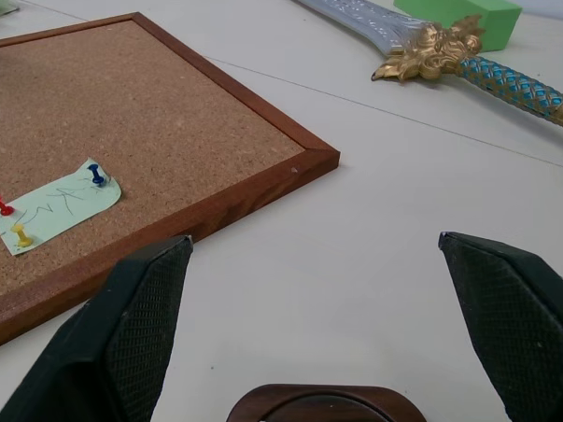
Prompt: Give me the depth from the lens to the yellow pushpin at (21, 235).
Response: About 212mm

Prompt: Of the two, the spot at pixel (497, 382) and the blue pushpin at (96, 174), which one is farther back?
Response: The blue pushpin at (96, 174)

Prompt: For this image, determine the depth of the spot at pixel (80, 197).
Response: About 243mm

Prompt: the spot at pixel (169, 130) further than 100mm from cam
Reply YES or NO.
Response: YES

